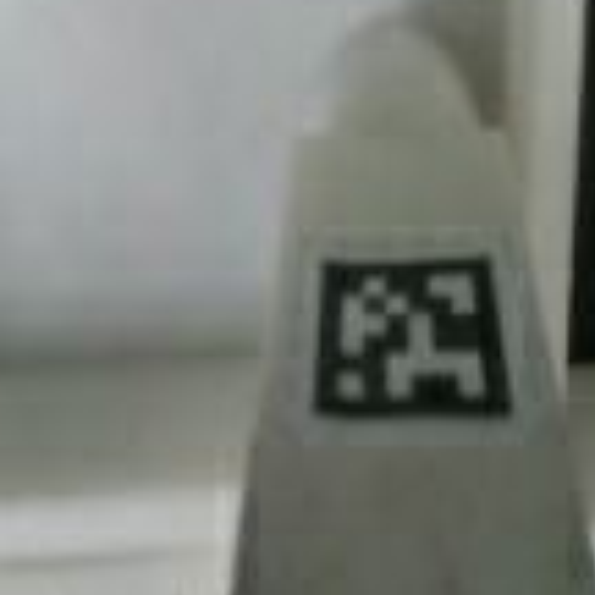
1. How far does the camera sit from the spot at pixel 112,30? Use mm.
The depth is 151 mm.
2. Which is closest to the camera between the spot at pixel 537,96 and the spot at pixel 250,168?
The spot at pixel 537,96 is nearer the lens.
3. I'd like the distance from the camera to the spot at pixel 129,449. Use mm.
The camera is 155 mm from the spot at pixel 129,449.
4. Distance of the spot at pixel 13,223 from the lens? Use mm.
It's 161 mm away.
